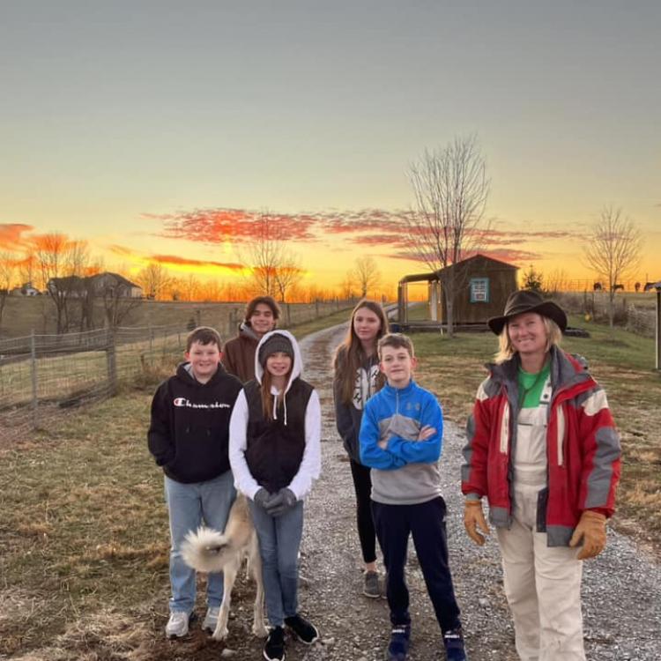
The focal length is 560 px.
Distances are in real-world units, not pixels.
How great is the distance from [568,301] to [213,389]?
4339cm

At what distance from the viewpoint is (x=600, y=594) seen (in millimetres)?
3789

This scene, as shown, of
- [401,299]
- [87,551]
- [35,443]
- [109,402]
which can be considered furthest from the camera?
[401,299]

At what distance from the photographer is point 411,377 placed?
126 inches

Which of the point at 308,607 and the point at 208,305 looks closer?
the point at 308,607

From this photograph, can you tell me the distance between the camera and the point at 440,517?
3.04 m

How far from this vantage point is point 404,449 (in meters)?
2.96

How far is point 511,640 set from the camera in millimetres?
3221

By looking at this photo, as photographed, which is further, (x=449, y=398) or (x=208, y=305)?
(x=208, y=305)

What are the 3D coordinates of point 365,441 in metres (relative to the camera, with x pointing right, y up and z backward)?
(0.19, -0.60, -3.07)

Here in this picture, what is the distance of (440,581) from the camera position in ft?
9.84

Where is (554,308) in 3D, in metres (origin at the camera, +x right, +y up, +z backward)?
(1.07, 0.11, -2.70)

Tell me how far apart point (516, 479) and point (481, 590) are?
164 cm

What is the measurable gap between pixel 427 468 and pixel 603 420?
0.97m

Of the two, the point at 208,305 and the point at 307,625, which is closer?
the point at 307,625

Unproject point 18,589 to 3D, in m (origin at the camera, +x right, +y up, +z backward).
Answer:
(-2.19, -1.82, -3.95)

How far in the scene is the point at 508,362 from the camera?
274cm

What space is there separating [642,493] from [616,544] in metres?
1.38

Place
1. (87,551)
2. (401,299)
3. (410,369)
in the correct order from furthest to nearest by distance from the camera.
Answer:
1. (401,299)
2. (87,551)
3. (410,369)

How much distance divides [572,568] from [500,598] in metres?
1.42

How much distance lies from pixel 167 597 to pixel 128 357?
1195cm

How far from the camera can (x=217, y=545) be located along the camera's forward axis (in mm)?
3016

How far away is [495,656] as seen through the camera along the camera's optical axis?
307 cm
